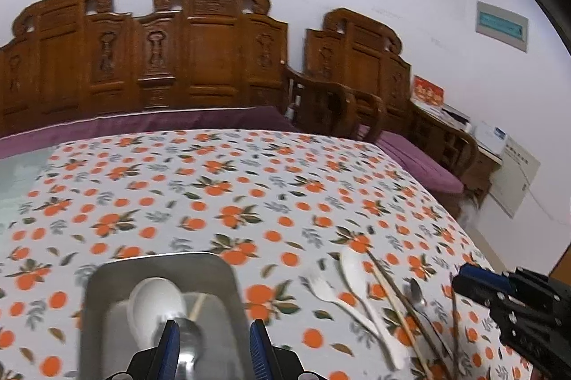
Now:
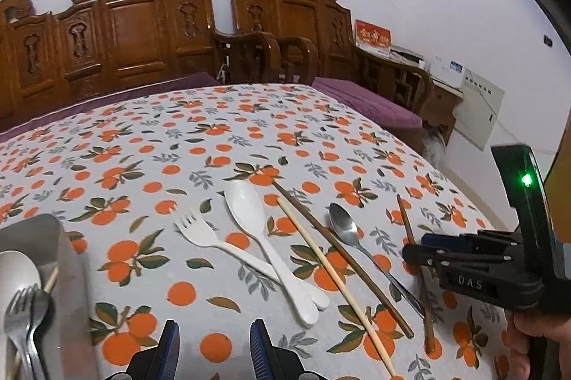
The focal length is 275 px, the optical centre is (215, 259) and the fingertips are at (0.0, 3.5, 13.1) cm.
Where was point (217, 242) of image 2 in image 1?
[334, 299]
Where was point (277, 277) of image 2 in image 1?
[378, 333]
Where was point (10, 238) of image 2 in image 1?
[159, 266]
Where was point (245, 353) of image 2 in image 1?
out of view
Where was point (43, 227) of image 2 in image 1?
[201, 263]
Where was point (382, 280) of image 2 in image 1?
[437, 341]
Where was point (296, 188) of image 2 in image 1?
[382, 258]
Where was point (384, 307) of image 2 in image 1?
[438, 361]
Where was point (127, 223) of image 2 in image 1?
[259, 268]
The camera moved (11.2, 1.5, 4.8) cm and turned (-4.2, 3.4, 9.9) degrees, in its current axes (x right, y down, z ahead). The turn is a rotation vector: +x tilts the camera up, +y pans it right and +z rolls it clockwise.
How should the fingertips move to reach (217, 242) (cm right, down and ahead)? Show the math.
Match in image 1: (334, 299)
Lens distortion: too large to triangulate
Depth by eye ≈ 23.0 cm
Right of the camera = (x - centre x) × depth / focal length = (217 - 215) × 23.0 / 275 = 0.2 cm
Down from the camera = (y - centre y) × depth / focal length = (242 - 259) × 23.0 / 275 = -1.4 cm
Offset = (right, down, depth) - fingertips = (0.2, -1.4, 23.0) - (0.0, 3.5, 13.1) = (0.2, -4.9, 9.9) cm
If I closed now, would that point be between the fingertips? no
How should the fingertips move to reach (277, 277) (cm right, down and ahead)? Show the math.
Match in image 1: (378, 333)
Lens distortion: too large to triangulate
Depth by eye ≈ 20.5 cm
Right of the camera = (x - centre x) × depth / focal length = (277 - 215) × 20.5 / 275 = 4.6 cm
Down from the camera = (y - centre y) × depth / focal length = (277 - 259) × 20.5 / 275 = 1.3 cm
Offset = (right, down, depth) - fingertips = (4.6, 1.3, 20.5) - (0.0, 3.5, 13.1) = (4.6, -2.2, 7.4) cm
If I closed now, would that point be between the fingertips? no
